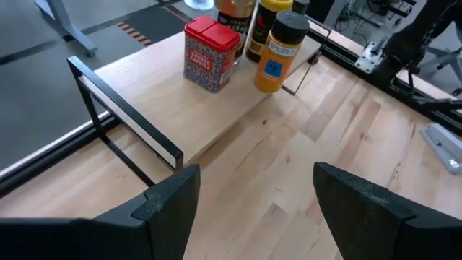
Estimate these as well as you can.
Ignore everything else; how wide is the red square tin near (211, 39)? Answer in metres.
0.066m
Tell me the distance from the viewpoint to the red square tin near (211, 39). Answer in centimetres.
28.7cm
